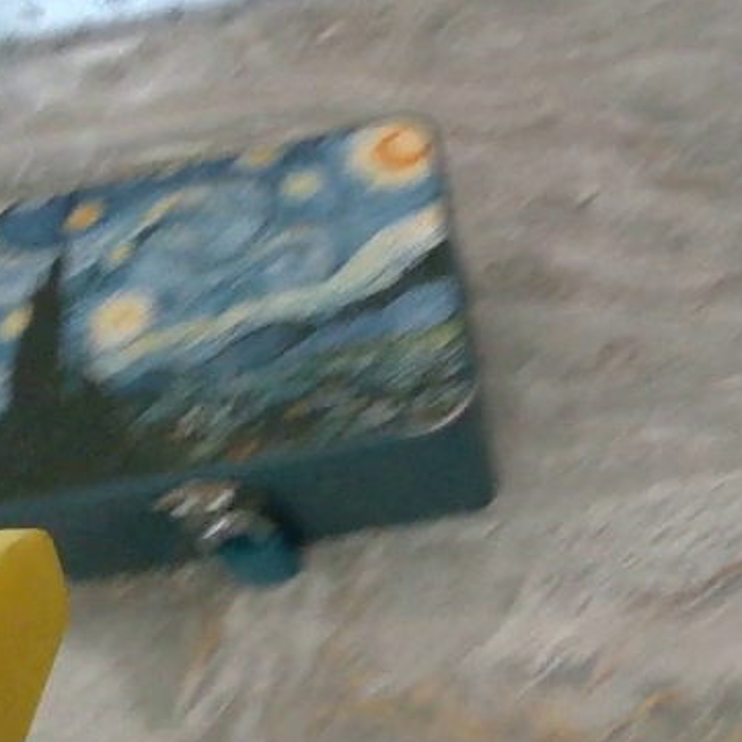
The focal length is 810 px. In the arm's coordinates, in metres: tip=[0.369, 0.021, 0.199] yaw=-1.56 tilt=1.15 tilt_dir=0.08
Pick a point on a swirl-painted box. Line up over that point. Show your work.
Swirl-painted box: pixel (239, 321)
Going straight down, the gripper lands: below the image
Error right in the image ~ -0.087 m
Error up in the image ~ 0.118 m
Image right, in the arm's axes = (cos(yaw), sin(yaw)) = (cos(-1.56), sin(-1.56)) = (0.011, -1.000)
Image up, in the arm's axes = (-sin(yaw), cos(yaw)) = (1.000, 0.011)
Move = error right * image right + error up * image up = -0.087 * (0.011, -1.000) + 0.118 * (1.000, 0.011) = (0.117, 0.088) m
Target = tip + move = (0.369, 0.021) + (0.117, 0.088) = (0.486, 0.109) m
Length of the move = sqrt(0.117**2 + 0.088**2) = 0.146 m
Lined up before moving (within 0.02 m)? 0.146 >= 0.02, so no
